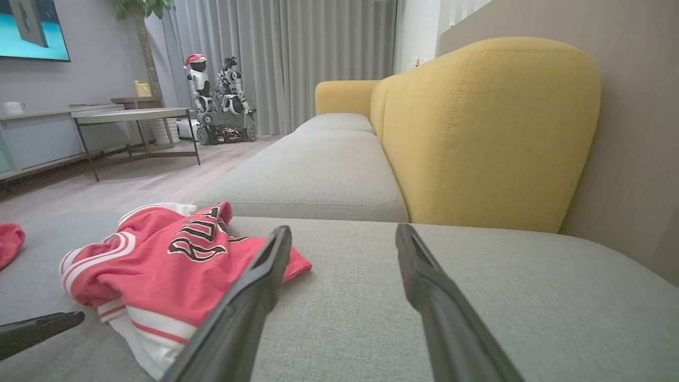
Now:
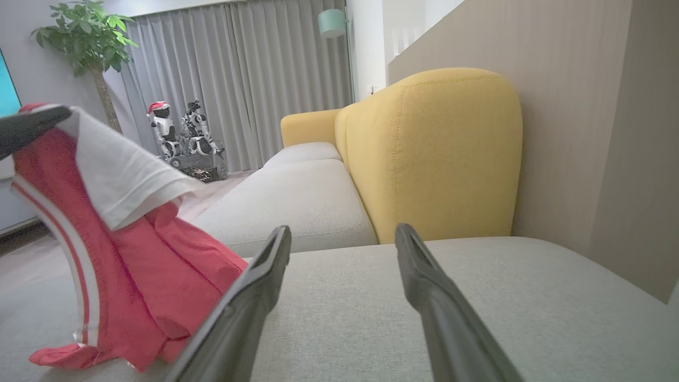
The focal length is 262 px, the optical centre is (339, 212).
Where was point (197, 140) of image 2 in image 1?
[230, 98]
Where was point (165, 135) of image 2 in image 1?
[200, 89]
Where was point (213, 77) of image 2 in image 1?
[252, 34]
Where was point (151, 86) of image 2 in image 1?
[190, 37]
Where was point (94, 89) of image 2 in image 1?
[135, 35]
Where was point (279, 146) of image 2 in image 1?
[310, 113]
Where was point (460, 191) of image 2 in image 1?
[514, 178]
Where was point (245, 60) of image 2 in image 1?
[286, 18]
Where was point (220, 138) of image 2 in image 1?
[253, 98]
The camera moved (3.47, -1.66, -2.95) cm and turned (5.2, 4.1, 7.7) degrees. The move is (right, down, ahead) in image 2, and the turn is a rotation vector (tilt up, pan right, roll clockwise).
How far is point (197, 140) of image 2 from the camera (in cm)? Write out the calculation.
Match in image 1: (230, 98)
Lens distortion: small
Corrected for the turn = (230, 98) rotated by (-5.2, -4.1, -7.7) degrees = (198, 139)
Shift in x = 198 - 197 = 1 px, too small to triangulate
Depth by eye ≈ 317.7 cm
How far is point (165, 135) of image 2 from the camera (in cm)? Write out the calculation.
Match in image 1: (200, 89)
Lens distortion: small
Corrected for the turn = (200, 89) rotated by (-5.2, -4.1, -7.7) degrees = (166, 133)
Shift in y = 133 - 135 = -2 px, too small to triangulate
Depth by eye ≈ 321.5 cm
